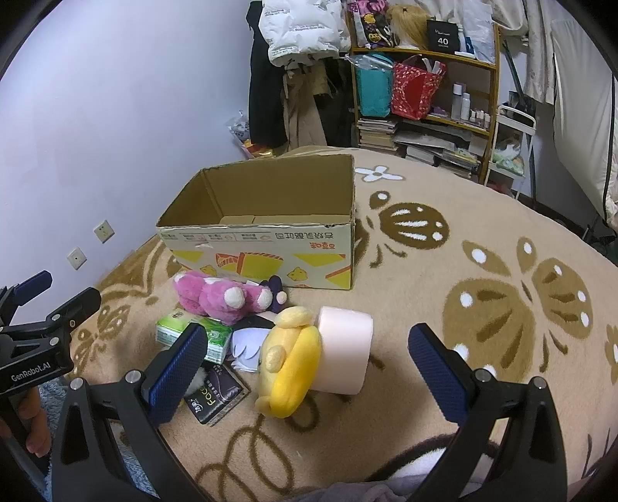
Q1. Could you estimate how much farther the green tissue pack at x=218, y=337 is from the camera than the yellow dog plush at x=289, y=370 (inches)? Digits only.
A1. 2.4

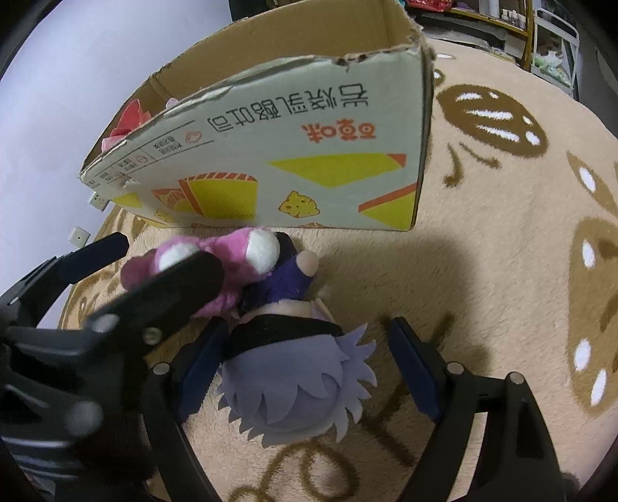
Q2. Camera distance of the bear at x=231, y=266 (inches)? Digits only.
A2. 4.2

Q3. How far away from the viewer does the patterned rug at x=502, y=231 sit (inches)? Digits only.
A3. 4.4

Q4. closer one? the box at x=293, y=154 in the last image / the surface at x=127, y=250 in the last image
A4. box at x=293, y=154 in the last image

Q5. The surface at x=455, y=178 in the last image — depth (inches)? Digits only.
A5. 5.3

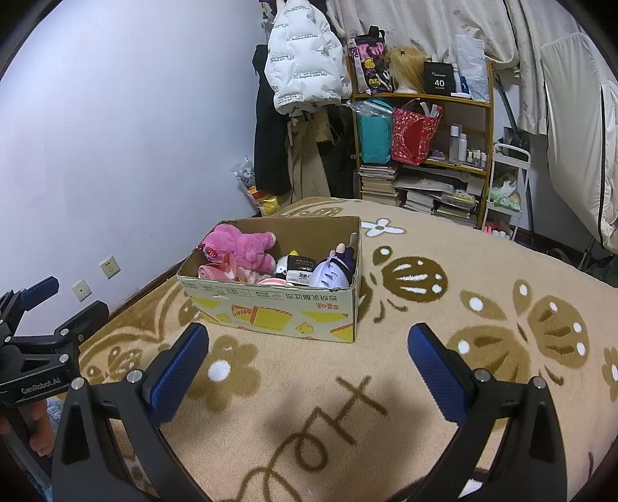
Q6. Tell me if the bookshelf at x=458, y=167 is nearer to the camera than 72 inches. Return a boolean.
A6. True

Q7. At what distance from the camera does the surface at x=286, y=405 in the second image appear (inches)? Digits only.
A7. 3.0

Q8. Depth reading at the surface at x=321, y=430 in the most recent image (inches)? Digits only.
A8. 8.4

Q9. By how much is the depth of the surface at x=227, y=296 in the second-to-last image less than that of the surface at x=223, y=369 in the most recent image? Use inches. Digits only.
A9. 7.0

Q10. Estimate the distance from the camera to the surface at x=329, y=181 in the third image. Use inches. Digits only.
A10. 48.9

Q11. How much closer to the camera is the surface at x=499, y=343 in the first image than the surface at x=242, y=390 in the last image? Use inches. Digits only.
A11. 2.3

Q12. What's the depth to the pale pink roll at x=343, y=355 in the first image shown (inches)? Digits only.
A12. 7.4

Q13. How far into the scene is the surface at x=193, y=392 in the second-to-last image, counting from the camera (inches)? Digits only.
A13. 2.8

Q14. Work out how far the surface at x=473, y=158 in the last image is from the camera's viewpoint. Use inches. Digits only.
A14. 34.5

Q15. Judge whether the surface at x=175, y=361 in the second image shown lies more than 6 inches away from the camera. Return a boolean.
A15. False

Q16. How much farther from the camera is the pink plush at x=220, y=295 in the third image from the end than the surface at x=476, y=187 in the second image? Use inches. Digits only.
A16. 2.9

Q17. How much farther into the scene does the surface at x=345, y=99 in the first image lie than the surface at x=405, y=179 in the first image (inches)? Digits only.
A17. 24.8

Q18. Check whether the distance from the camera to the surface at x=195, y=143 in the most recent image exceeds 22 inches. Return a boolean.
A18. True

